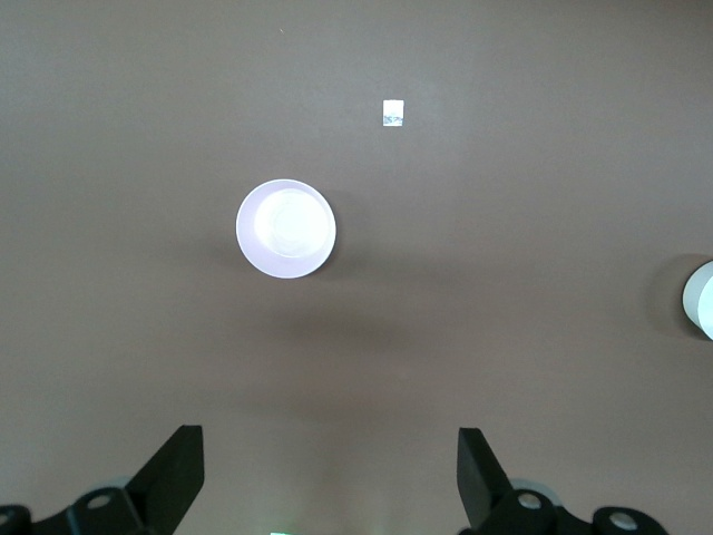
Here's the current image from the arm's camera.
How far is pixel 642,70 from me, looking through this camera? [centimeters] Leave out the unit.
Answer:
51.1
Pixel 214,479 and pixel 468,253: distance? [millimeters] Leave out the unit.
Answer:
510
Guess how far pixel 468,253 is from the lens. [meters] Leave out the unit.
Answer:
0.569
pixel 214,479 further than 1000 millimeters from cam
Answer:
No
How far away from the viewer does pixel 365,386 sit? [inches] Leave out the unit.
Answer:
24.3
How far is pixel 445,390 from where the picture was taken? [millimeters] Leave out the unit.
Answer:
617
